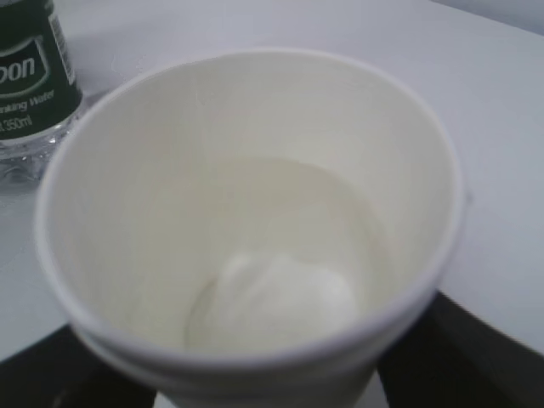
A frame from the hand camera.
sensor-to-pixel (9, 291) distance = 16.5 cm
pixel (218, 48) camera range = 33.0 cm
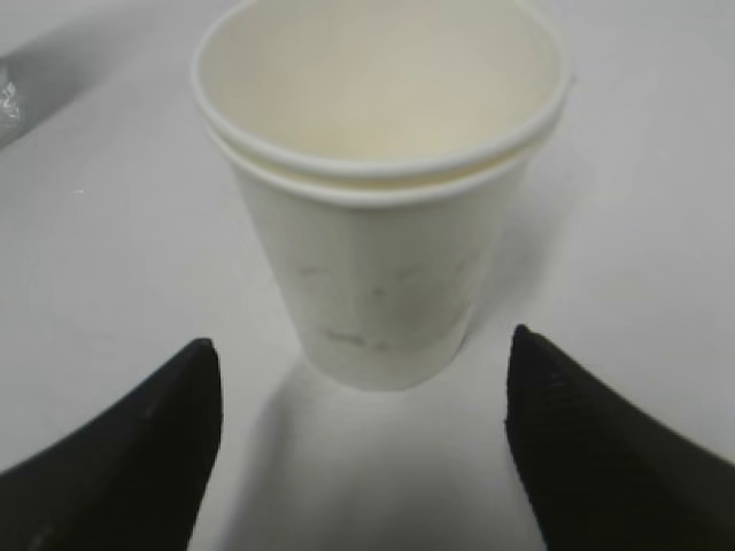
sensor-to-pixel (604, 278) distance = 18.9 cm
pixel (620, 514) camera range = 7.8 cm
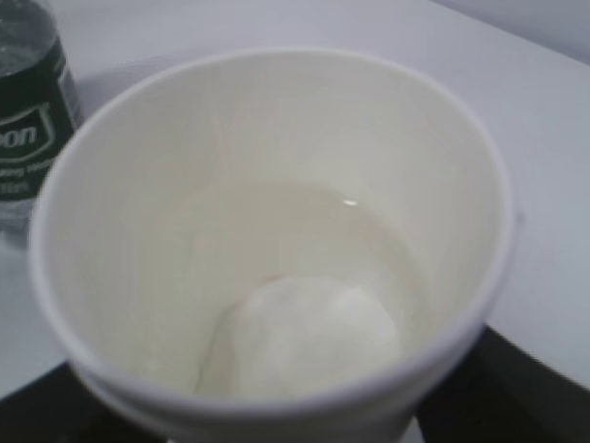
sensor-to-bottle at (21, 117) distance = 17.4 cm
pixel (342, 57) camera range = 10.2 cm
